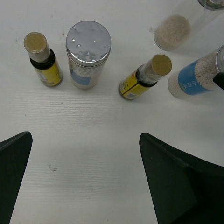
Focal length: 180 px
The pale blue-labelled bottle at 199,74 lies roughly 0.23 meters from the fingertips.
